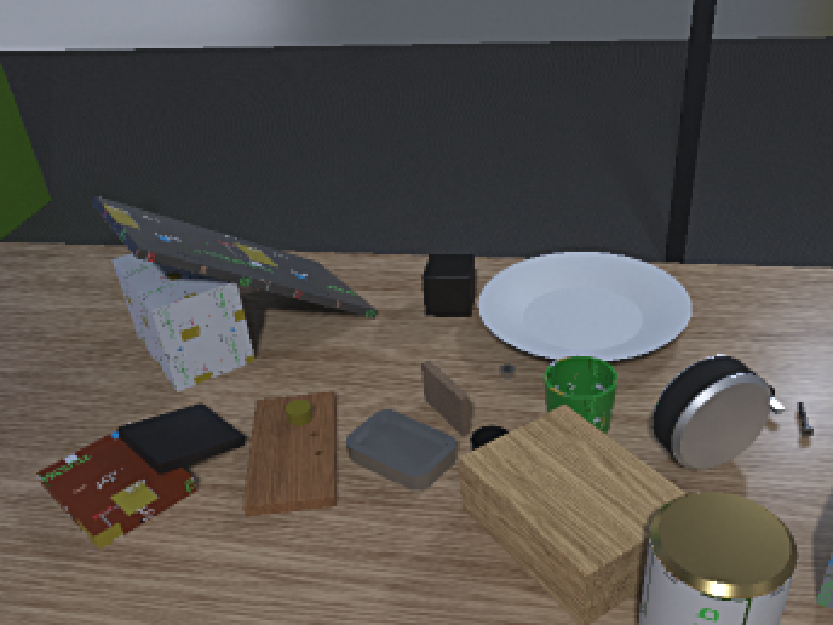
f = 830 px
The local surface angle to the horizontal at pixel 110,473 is 0°.
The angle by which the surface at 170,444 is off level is 15°.
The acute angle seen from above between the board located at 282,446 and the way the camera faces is 2°.
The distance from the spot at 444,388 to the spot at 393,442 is 2.4 inches.
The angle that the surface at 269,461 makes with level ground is 0°.
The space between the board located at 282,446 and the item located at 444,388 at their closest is 3.0 inches.
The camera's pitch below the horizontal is 32°.
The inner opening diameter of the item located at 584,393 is 2.1 inches.
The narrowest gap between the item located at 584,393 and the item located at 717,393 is 1.5 inches.
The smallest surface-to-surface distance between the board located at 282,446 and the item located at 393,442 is 0.4 inches.
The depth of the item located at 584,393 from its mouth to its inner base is 1.7 inches.
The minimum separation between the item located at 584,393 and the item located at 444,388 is 2.4 inches.
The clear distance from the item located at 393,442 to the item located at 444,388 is 0.7 inches.
